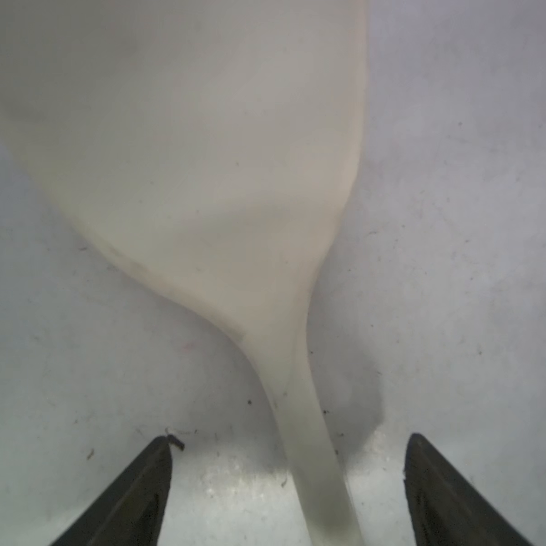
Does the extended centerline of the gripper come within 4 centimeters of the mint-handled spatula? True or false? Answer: False
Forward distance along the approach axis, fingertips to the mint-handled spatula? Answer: 4.0 centimeters
